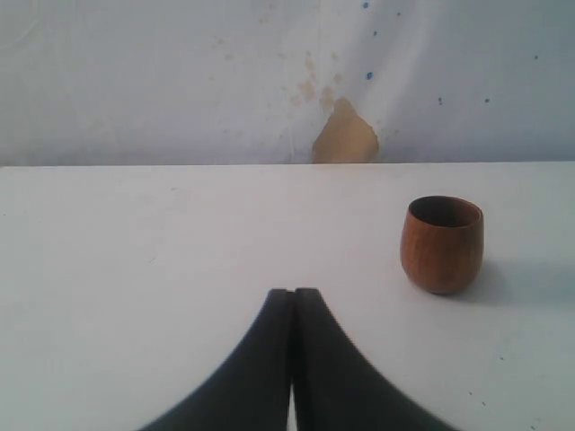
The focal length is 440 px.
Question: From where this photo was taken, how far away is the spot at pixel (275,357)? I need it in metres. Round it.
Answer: 0.08 metres

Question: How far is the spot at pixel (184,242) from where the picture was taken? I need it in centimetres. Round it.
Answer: 51 centimetres

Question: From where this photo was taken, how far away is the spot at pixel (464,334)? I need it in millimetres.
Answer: 375 millimetres

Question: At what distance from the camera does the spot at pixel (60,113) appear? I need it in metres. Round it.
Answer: 0.72 metres

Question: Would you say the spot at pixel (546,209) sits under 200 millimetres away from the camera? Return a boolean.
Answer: false

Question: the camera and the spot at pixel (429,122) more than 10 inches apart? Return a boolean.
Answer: true

